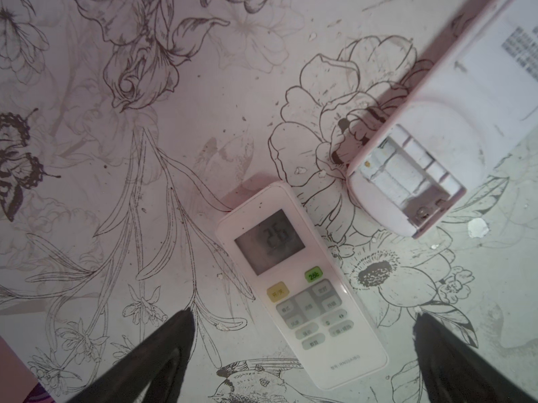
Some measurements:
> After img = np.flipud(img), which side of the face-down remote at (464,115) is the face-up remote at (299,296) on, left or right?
left
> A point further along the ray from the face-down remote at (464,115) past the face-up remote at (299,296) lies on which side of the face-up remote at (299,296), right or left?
left
